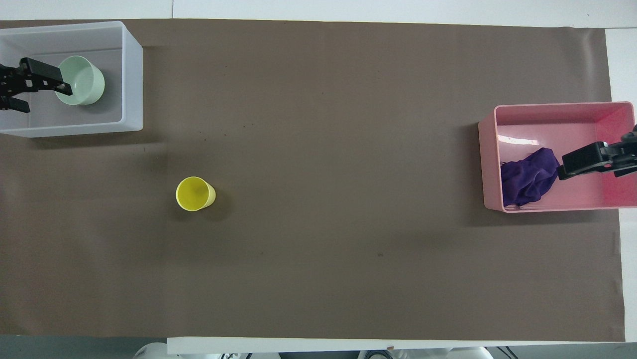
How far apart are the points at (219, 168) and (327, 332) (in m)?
0.482
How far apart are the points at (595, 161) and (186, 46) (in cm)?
88.7
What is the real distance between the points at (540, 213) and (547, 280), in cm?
16.7
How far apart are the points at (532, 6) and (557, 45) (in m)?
0.122
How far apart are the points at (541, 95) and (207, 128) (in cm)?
86.2
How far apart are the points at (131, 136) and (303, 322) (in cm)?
62.9
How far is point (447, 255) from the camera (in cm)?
84.1
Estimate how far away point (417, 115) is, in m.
0.870
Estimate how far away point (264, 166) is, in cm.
85.3
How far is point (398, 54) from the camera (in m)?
0.882
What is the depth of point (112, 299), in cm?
81.4
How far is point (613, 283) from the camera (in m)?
0.828
